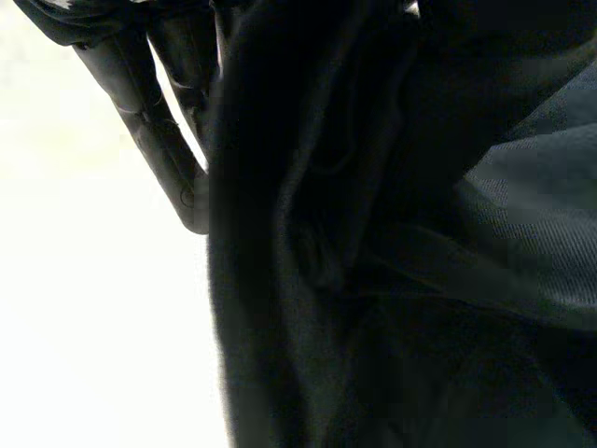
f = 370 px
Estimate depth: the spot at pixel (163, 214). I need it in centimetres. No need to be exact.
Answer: 47 cm
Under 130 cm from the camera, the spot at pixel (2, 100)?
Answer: yes
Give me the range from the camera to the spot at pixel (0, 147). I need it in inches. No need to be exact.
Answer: 22 in
